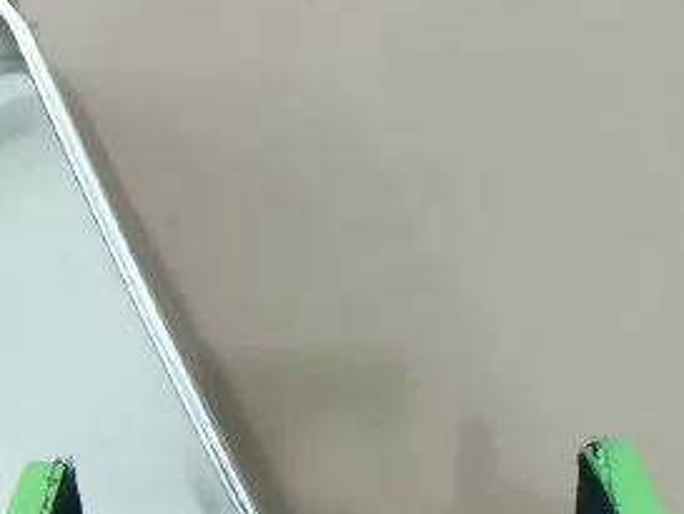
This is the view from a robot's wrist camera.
what depth is point (642, 18) at Answer: about 9.8 inches
How far off is point (68, 144) from whoever took this picture? Answer: about 8.8 inches
What's the camera depth reading for point (489, 184)? Answer: about 9.8 inches
What's the distance to point (46, 136) from the camera position? Answer: about 10.3 inches
